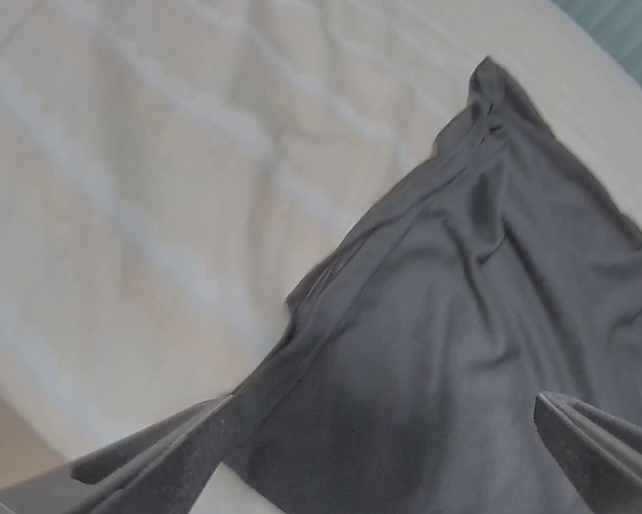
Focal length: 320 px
At what distance from the camera does pixel (251, 359) appear in millimetres?
137

Do you think pixel (580, 148) or pixel (512, 193) is closer to the camera?
pixel (512, 193)

Give the depth of pixel (385, 434) relative to the camera. Use millimetres.
134

